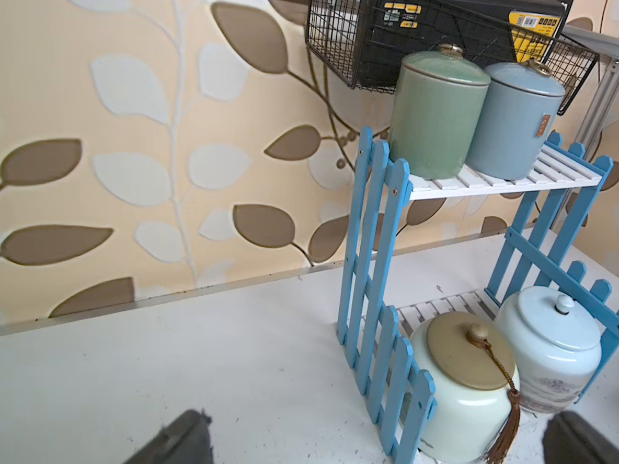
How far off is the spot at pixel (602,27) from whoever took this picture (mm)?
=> 602 millimeters, roughly.
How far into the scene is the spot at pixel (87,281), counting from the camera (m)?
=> I'd estimate 0.548 meters.
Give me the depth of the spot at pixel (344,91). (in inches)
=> The depth is 20.4 inches.
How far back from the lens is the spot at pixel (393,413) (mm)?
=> Looks like 352 millimeters.
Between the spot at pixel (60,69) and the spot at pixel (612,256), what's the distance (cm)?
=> Close to 105.5 centimeters.
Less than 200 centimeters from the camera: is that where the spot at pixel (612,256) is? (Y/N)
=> Y.
